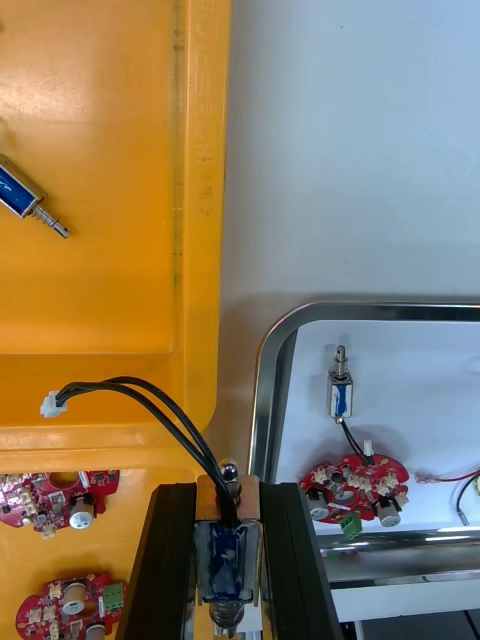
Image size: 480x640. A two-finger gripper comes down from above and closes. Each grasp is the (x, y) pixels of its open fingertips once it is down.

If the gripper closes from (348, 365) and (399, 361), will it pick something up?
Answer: No

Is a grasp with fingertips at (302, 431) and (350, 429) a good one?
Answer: No

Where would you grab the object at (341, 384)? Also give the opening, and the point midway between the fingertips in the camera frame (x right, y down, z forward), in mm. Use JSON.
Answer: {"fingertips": [[310, 382], [360, 380]], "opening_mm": 38, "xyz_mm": [75, 50, 279]}

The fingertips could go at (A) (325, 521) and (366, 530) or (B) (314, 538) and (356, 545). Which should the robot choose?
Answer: A

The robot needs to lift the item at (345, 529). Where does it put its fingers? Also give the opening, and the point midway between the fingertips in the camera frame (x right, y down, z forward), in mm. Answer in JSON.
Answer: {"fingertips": [[330, 512], [367, 528]], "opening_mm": 43, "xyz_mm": [100, 177, 328]}

